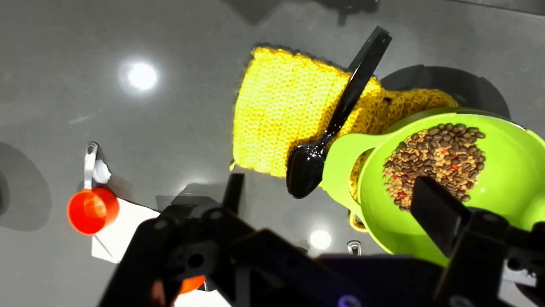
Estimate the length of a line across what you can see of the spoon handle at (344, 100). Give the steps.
True size ≈ 15.5 cm
Edges: (322, 144), (383, 29)
Apparent size = √((383 - 322)² + (144 - 29)²) = 130 px
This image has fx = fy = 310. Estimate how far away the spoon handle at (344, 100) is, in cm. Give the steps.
Distance = focal length × true size / apparent size = 310 × 15.5 / 130 = 37.0 cm
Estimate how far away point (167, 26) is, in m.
0.421
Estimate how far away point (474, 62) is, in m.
0.366
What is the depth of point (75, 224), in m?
0.523
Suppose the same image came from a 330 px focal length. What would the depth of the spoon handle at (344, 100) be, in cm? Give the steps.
Distance = focal length × true size / apparent size = 330 × 15.5 / 130 = 39.3 cm
